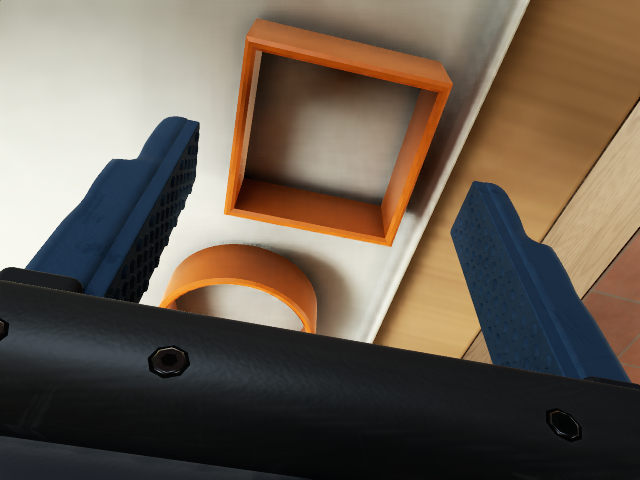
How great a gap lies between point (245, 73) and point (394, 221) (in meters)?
0.075

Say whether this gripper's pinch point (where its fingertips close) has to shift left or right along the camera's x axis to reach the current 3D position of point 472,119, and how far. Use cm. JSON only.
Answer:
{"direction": "right", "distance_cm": 5.2}

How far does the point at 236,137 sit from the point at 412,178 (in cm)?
6.3

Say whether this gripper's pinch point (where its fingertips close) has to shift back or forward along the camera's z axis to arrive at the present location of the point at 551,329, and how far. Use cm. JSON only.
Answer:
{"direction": "back", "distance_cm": 5.1}

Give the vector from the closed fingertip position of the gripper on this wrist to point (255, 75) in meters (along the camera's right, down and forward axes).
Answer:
(-0.026, -0.037, 0.018)

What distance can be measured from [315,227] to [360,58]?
6.3cm

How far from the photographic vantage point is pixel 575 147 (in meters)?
0.203

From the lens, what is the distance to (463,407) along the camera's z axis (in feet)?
0.207

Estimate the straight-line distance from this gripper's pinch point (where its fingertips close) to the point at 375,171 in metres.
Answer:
0.057

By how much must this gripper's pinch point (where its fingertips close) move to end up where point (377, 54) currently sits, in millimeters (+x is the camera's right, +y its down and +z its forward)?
(15, -44, 15)

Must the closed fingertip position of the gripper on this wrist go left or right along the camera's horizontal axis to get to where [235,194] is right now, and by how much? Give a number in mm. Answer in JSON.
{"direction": "left", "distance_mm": 35}

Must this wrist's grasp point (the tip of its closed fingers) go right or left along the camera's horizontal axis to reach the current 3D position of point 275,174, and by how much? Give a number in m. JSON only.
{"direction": "left", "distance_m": 0.022}

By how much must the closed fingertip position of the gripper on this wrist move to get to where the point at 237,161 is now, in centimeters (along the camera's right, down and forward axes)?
(-3.3, -0.9, 2.4)

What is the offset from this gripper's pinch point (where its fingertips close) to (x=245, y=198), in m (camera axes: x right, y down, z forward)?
(-0.033, 0.002, 0.043)

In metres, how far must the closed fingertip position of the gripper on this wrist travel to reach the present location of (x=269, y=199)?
0.052

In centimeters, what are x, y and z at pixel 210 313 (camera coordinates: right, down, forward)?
(-5.6, 3.7, 25.5)

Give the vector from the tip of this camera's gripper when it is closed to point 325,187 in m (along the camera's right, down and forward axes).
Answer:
(-0.002, -0.004, 0.058)

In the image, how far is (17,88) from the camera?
18.9 centimetres

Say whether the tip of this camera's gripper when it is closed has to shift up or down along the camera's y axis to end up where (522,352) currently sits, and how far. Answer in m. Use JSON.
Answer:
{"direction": "down", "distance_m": 0.042}

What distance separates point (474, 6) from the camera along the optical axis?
0.168 meters
